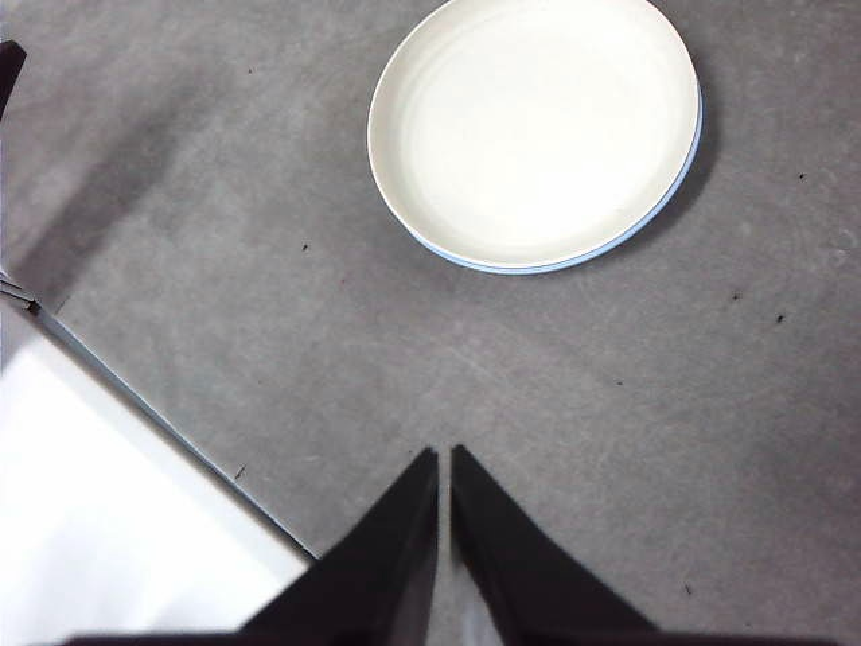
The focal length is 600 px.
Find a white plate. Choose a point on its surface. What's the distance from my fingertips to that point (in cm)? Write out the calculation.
Where the fingertips would meet: at (446, 466), depth ≈ 12.3 cm
White plate: at (532, 128), depth ≈ 40.1 cm
Forward = object depth - fingertip depth = 40.1 - 12.3 = 27.8 cm
Right of the fingertips ≈ 5.9 cm
Down from the fingertips ≈ -15.7 cm
Total distance = sqrt(forward^2 + right^2 + down^2) = sqrt(27.8^2 + 5.9^2 + (-15.7)^2) = 32.5 cm
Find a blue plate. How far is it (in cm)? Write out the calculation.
Pixel: (680, 176)
Edge pixels: (366, 137), (700, 137)
Size in pixels = 700 - 366 = 334 px
Real size ≈ 20.5 cm
Distance from the camera = focal length * real size / size in pixels = 600 * 20.5 / 334 = 36.8 cm
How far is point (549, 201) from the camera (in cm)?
38.1
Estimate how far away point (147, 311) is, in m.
0.451
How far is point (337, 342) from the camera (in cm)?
39.7
